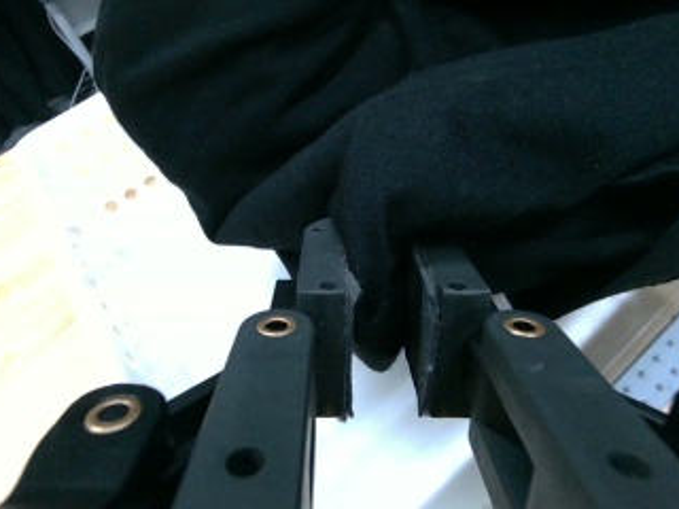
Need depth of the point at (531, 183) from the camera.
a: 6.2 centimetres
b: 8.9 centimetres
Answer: b
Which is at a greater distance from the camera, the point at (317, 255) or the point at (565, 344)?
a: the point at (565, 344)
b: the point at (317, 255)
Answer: b
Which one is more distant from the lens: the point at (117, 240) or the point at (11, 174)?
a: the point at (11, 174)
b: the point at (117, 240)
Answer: a
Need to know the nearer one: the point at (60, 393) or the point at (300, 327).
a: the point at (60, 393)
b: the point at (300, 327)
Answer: b
